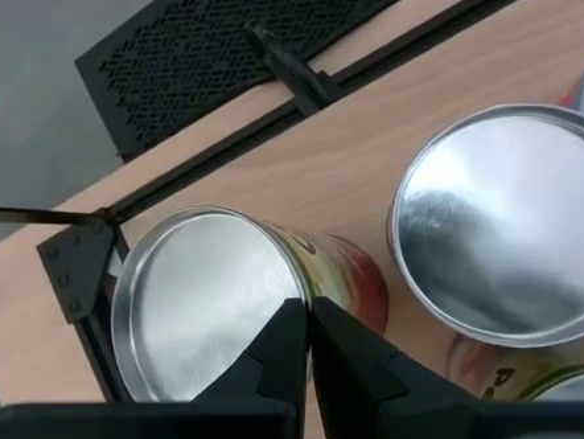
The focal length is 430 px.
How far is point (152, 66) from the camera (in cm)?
60.2
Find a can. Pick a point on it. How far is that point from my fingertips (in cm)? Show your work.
Where the fingertips would meet: pixel (306, 317), depth ≈ 11.0 cm
Can: pixel (525, 220), depth ≈ 11.9 cm
Forward = object depth − fingertip depth = 11.9 − 11.0 = 0.9 cm
Right of the fingertips ≈ 6.2 cm
Down from the fingertips ≈ -2.5 cm
Straight-line distance = √(forward² + right² + down²) = √(0.9² + 6.2² + (-2.5)²) = 6.7 cm
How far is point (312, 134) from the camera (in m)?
0.23
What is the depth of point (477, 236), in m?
0.12
